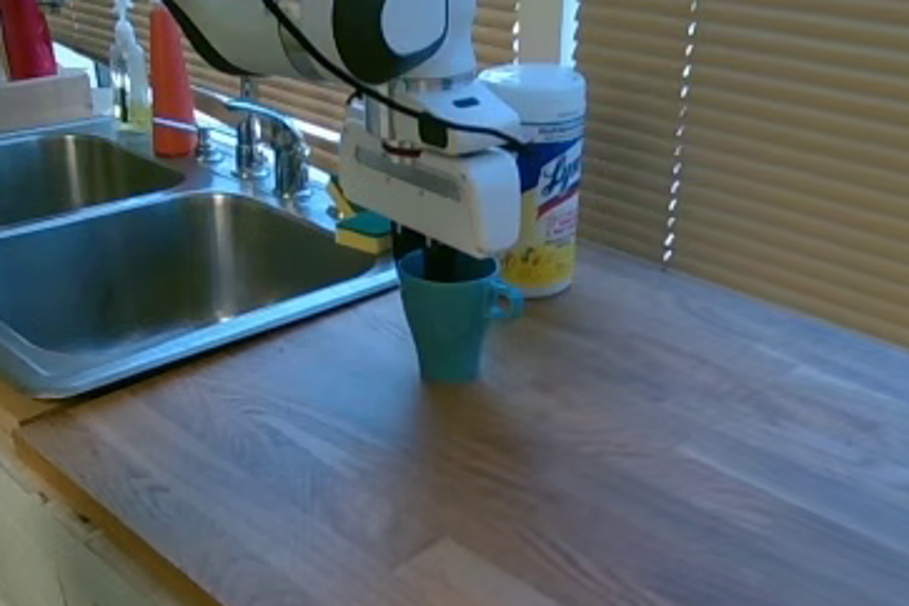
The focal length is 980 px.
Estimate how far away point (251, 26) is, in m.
0.644
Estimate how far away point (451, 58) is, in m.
0.711
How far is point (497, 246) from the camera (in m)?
0.734
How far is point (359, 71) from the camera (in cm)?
63.2
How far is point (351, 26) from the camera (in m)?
0.609
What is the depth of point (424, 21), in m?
0.644
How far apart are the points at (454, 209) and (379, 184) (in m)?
0.101
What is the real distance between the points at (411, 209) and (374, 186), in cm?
5.3
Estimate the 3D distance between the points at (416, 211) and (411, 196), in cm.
1.2
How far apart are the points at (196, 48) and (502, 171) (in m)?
0.231
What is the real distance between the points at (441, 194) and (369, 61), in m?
0.141
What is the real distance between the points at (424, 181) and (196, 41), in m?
0.193
